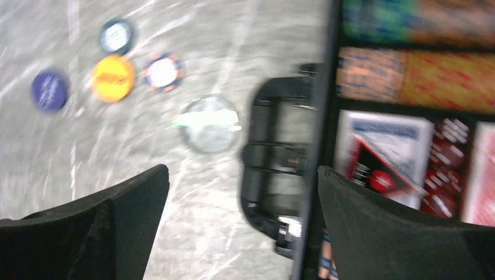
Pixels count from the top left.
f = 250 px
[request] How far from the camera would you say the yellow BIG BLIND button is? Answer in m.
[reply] Roughly 0.273 m
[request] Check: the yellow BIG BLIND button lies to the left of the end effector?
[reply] Yes
